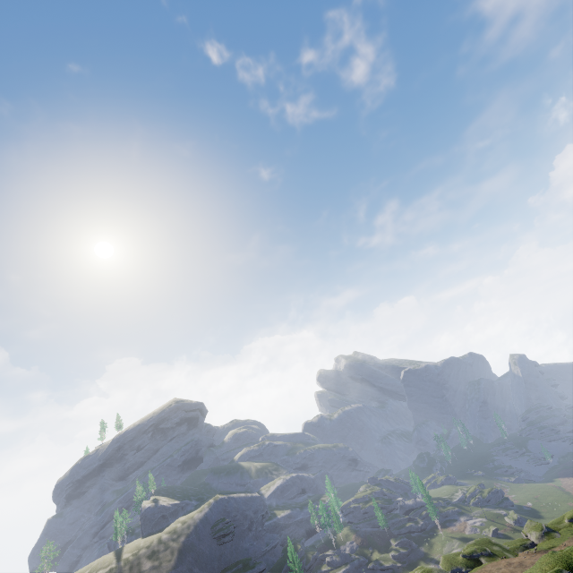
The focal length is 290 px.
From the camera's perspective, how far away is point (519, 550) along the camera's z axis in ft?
142

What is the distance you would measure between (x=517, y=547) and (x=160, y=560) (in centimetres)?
8242

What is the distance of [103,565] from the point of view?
7600cm

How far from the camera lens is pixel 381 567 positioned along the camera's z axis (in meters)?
79.1

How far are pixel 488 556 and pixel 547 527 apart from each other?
13.2m

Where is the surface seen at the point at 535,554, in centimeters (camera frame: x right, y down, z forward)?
(3555, 3823, 4084)

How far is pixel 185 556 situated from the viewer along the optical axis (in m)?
78.0

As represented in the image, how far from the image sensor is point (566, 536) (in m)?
43.6

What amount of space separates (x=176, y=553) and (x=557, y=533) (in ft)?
283

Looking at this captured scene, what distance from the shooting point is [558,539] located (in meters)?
43.6

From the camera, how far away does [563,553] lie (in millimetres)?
23453

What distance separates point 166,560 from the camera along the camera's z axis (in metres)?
76.1

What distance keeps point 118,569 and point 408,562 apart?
254 feet

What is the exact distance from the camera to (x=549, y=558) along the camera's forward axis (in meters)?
23.7

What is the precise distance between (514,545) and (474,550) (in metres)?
7.27

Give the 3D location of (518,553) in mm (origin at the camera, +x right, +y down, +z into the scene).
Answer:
(34541, 39732, 42594)

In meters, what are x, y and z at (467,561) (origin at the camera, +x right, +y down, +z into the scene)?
(26.50, 40.24, 41.88)
